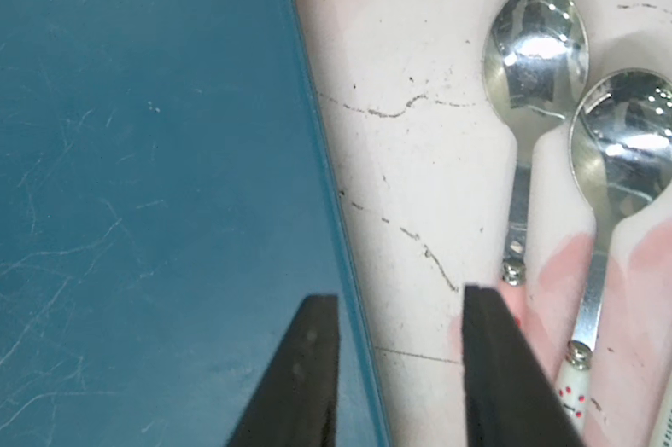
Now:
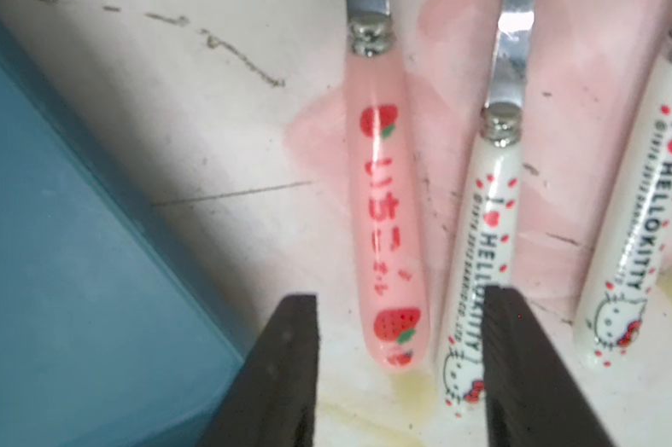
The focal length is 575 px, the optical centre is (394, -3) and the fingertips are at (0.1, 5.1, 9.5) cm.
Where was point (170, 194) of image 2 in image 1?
[377, 342]
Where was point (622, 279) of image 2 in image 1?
out of view
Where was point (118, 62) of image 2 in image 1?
[377, 249]
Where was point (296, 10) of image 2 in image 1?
[475, 248]
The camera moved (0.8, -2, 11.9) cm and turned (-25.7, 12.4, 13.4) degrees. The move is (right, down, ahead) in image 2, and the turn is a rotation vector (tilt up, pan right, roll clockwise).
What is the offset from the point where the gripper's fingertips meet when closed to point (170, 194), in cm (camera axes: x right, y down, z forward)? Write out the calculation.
Same point in image 1: (377, 342)
Lens distortion: small, but non-square pixels can throw off triangulation
Depth: about 12.6 cm
Right of the camera: about -4.9 cm
Down from the camera: about 4.0 cm
Offset = (right, down, depth) - fingertips = (-4.9, 4.0, 12.6) - (0.1, 5.1, 9.5) = (-5.0, -1.1, 3.1) cm
Between the fingers? no
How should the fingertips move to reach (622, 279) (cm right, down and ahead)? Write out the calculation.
Same point in image 1: out of view, so can't triangulate
Depth: about 13.0 cm
Right of the camera: about 5.2 cm
Down from the camera: about 6.0 cm
Offset = (right, down, depth) - fingertips = (5.2, 6.0, 13.0) - (0.1, 5.1, 9.5) = (5.1, 0.9, 3.5) cm
Between the fingers? no
